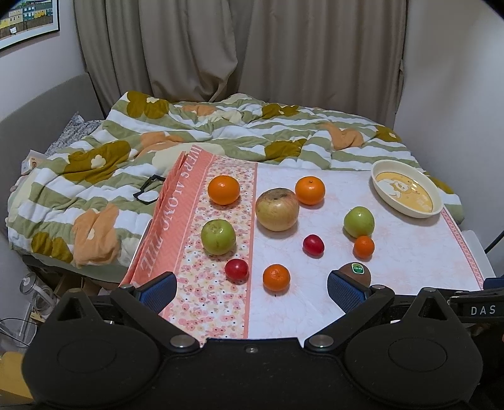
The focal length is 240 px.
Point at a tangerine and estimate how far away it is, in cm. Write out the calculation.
Location: (223, 190)
Opposite edges: (207, 190), (239, 190)
Span in pixels = 239 - 207 = 32 px
Physical span ~ 5.9 cm
Depth = focal length * physical span / span in pixels = 240 * 5.9 / 32 = 44.2 cm
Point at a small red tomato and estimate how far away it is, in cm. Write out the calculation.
Location: (314, 247)
Opposite edges: (308, 254), (319, 237)
Span in pixels = sqrt((319 - 308)**2 + (254 - 237)**2) = 20 px
Physical span ~ 3.1 cm
Depth = focal length * physical span / span in pixels = 240 * 3.1 / 20 = 37.2 cm
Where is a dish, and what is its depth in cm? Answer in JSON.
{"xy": [405, 188], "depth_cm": 48.7}
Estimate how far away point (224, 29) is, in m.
1.01
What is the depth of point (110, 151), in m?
0.87
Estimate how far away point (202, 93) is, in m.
1.35
